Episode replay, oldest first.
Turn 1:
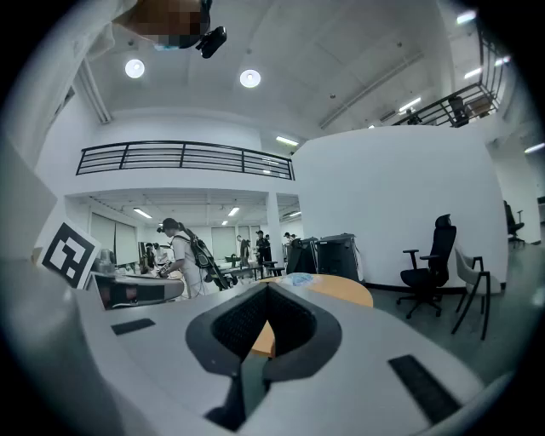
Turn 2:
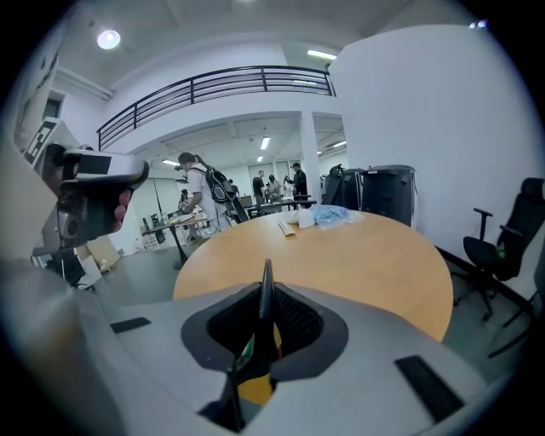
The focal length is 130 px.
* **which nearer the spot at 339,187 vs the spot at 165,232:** the spot at 339,187
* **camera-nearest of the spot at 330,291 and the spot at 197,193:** the spot at 330,291
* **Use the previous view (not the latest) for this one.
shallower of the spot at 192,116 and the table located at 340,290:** the table located at 340,290
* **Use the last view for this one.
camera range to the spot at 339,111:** 6.8 ft
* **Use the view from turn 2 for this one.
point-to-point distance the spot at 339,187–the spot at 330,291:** 4.4 ft
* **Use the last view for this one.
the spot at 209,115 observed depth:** 5.9 ft
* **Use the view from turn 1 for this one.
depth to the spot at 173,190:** 7.3 ft
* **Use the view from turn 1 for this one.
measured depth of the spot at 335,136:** 7.8 ft
